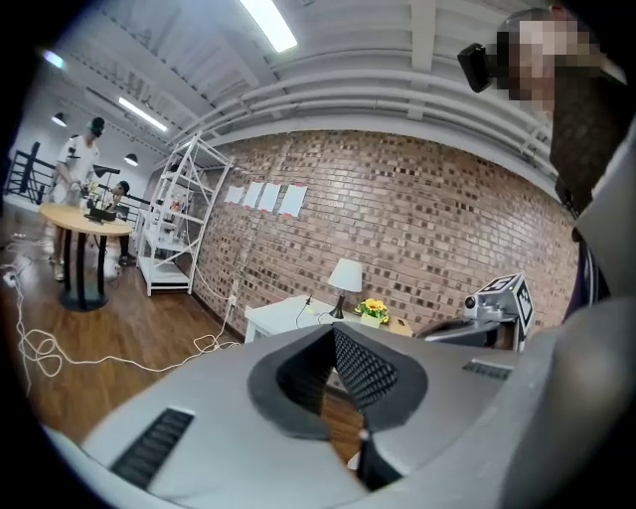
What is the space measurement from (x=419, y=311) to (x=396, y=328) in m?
0.304

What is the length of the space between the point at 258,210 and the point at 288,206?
35.3cm

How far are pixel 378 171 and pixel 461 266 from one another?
3.189 feet

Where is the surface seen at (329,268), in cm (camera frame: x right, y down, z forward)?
(0.9, 14.5, 112.1)

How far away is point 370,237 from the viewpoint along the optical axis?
107.1 centimetres

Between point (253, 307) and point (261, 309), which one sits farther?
point (253, 307)

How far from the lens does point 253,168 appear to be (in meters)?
1.548

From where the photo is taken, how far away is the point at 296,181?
1.329 m

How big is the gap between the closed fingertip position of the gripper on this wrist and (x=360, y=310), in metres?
0.828

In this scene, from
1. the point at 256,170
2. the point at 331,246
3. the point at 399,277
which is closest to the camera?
the point at 399,277

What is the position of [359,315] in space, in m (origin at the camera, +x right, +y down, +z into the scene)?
(0.219, 0.469, 1.001)

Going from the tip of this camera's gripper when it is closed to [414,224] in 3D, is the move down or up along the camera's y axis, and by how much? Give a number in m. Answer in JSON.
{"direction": "up", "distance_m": 0.237}

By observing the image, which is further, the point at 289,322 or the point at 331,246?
the point at 331,246

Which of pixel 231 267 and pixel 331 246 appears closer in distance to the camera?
pixel 331 246

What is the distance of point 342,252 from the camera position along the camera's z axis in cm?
111.2

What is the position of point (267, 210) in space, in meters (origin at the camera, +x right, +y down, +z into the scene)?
(-0.587, -0.383, 1.372)

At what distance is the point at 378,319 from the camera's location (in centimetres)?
78.0

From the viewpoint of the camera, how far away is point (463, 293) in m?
0.817

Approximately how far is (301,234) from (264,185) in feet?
2.424

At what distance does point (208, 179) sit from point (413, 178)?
2.753 m

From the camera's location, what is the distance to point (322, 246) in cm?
116.3

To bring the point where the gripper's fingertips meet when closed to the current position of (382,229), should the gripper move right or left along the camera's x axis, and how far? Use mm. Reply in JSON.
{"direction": "right", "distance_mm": 383}

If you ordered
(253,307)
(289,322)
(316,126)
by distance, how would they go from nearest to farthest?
(289,322) → (253,307) → (316,126)

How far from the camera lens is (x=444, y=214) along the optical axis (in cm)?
93.4

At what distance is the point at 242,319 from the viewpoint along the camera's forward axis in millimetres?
1273

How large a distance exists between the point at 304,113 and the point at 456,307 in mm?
2513

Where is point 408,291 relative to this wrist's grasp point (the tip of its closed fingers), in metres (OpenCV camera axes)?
(0.543, 0.236, 0.827)
